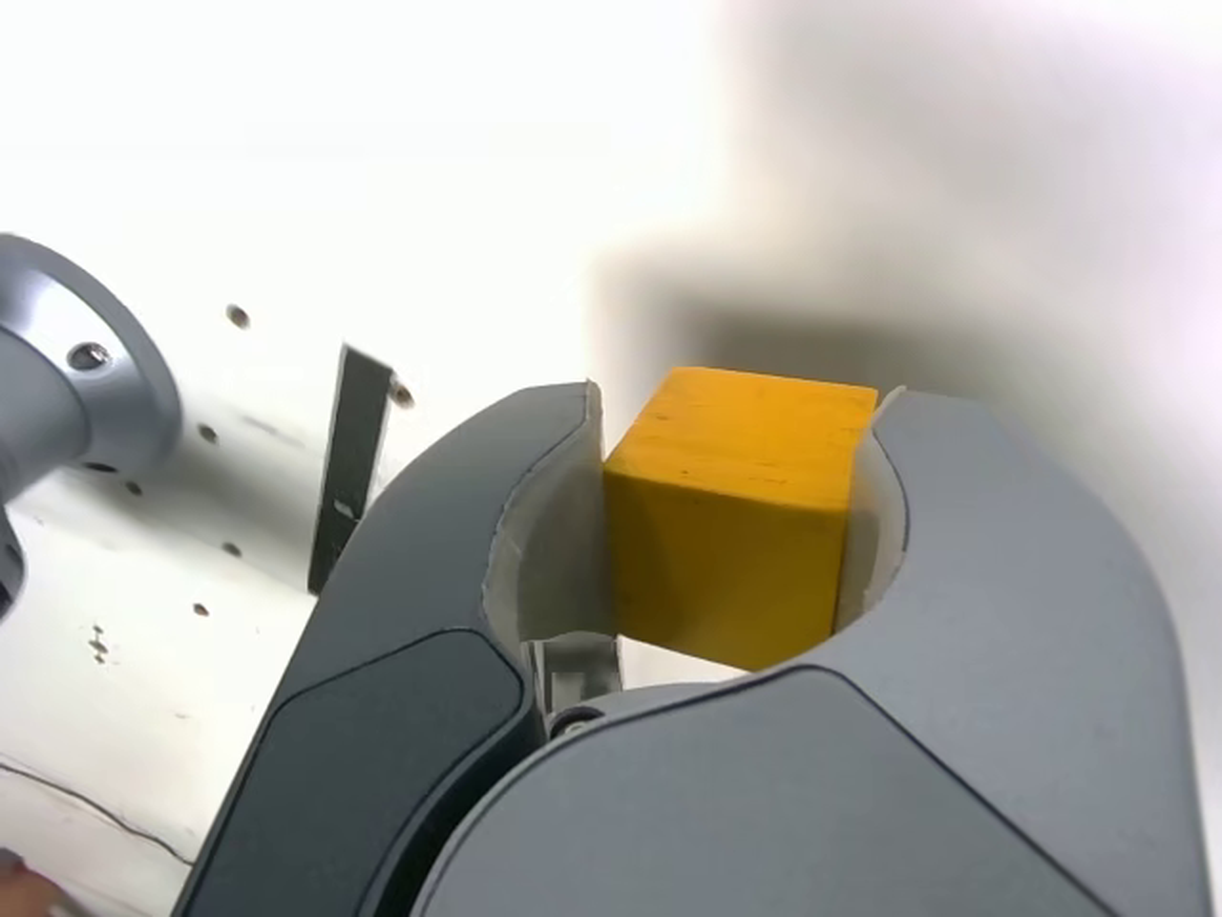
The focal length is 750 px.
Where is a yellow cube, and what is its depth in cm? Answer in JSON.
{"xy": [734, 518], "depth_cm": 11.4}
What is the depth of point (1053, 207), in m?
0.17
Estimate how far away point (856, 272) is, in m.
0.20
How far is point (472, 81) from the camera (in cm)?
19.3
